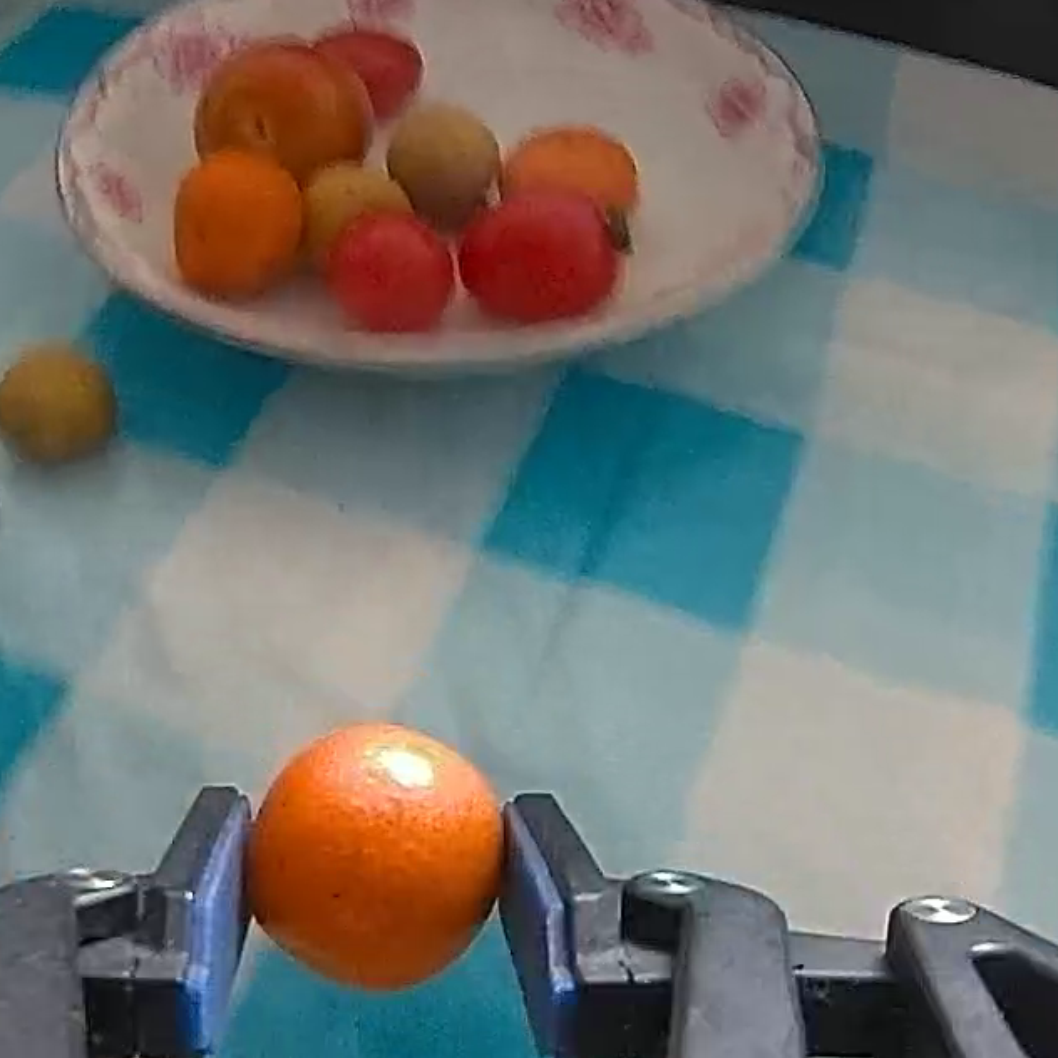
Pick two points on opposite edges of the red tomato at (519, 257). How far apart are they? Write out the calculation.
True size: about 3.3 cm
Endpoints: (459, 266), (613, 244)
Size in pixels = sqrt((613 - 459)^2 + (266 - 244)^2) = 156 px
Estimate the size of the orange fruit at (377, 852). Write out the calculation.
True size: about 2.9 cm
Endpoints: (318, 971), (433, 740)
Size in pixels = sqrt((433 - 318)^2 + (971 - 740)^2) = 258 px
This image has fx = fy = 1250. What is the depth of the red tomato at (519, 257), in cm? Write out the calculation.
Depth = focal length * true size / size in pixels = 1250 * 3.3 / 156 = 26.4 cm
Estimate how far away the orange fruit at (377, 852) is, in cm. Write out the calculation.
Depth = focal length * true size / size in pixels = 1250 * 2.9 / 258 = 14.1 cm
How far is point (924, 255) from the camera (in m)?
0.294
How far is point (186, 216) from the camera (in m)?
0.269
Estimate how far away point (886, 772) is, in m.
0.208
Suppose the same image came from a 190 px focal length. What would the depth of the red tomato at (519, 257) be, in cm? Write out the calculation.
Depth = focal length * true size / size in pixels = 190 * 3.3 / 156 = 4.0 cm
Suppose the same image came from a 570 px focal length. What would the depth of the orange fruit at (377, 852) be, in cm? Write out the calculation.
Depth = focal length * true size / size in pixels = 570 * 2.9 / 258 = 6.4 cm
